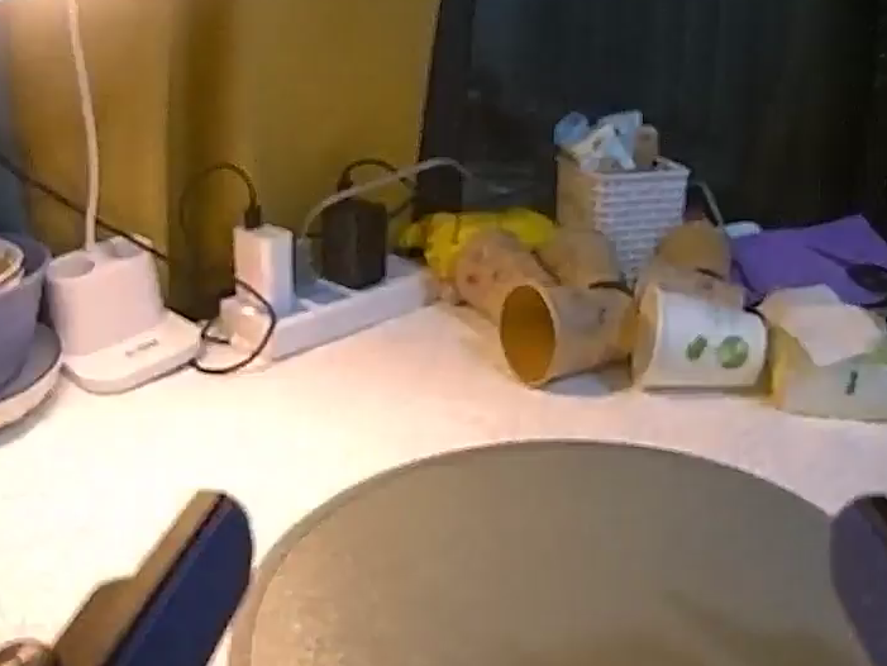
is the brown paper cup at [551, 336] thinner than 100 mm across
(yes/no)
Yes

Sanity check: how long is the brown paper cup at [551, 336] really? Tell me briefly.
90 mm or so.

